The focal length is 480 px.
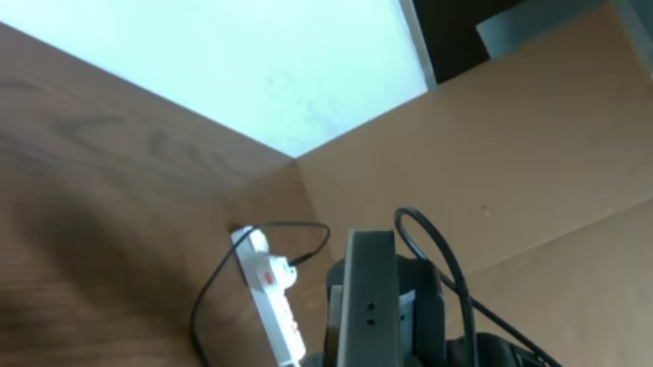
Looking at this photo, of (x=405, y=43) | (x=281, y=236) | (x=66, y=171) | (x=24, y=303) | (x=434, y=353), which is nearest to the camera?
(x=434, y=353)

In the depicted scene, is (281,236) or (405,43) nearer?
(405,43)

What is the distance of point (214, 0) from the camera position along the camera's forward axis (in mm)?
560

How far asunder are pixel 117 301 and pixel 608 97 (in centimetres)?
92.3

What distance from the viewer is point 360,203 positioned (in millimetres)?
1065

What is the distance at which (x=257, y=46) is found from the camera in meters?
0.671

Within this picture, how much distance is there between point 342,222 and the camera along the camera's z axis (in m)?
1.075

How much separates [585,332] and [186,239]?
76.1cm

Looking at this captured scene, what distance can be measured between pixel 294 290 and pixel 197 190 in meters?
0.250

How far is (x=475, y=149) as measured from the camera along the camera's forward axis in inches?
38.74

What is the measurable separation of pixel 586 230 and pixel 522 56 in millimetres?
383

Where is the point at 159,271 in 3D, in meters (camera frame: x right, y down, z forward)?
(-0.178, 0.096, 0.528)

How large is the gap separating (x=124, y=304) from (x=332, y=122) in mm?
645

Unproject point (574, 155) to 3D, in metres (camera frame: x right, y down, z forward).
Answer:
(0.500, -0.057, 0.911)

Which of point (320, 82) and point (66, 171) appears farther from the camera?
point (320, 82)

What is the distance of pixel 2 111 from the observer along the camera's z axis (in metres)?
0.438

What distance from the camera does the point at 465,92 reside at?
39.68 inches

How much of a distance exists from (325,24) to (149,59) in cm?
23.4

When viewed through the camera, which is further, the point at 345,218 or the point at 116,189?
the point at 345,218

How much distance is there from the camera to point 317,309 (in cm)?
87.4

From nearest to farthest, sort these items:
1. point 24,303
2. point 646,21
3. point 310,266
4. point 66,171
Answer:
point 24,303 < point 66,171 < point 310,266 < point 646,21

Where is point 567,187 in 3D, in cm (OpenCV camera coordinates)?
(48.5, 0.8, 90.9)

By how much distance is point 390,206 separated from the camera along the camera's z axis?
1.039 metres
